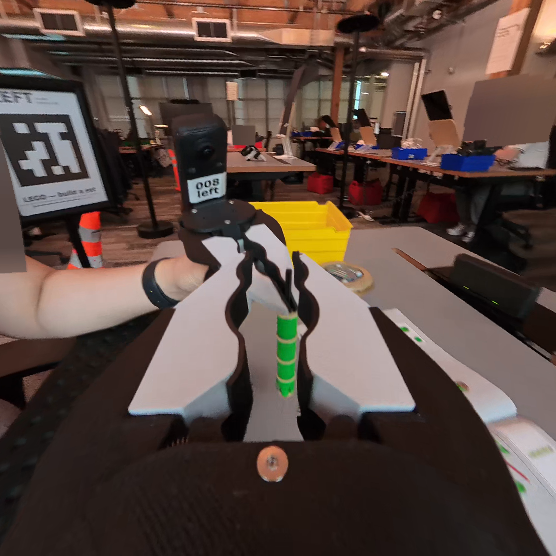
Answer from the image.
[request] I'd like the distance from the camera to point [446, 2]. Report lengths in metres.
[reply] 4.20
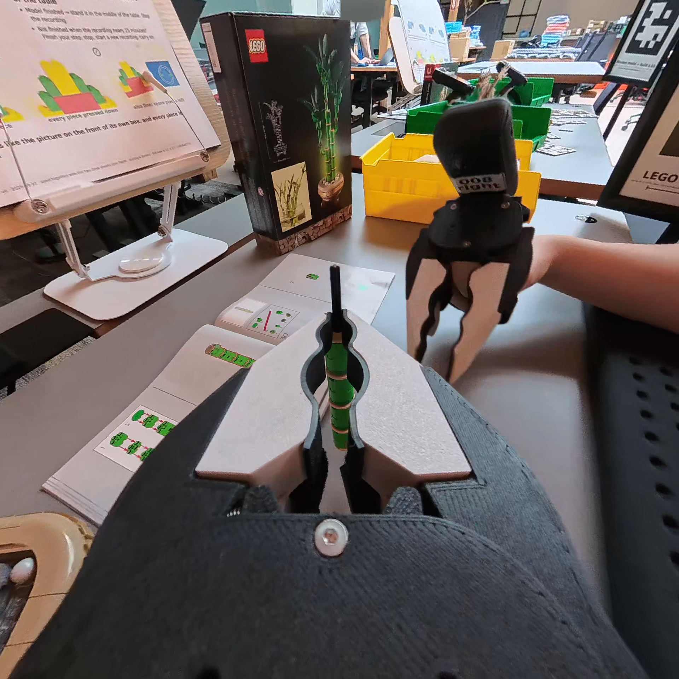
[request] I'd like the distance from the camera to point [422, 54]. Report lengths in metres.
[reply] 1.09
